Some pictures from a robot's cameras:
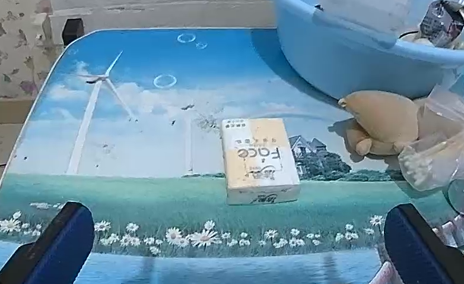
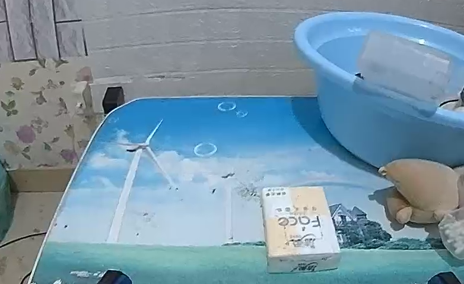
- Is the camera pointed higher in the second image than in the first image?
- yes
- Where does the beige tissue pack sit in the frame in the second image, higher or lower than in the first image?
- lower
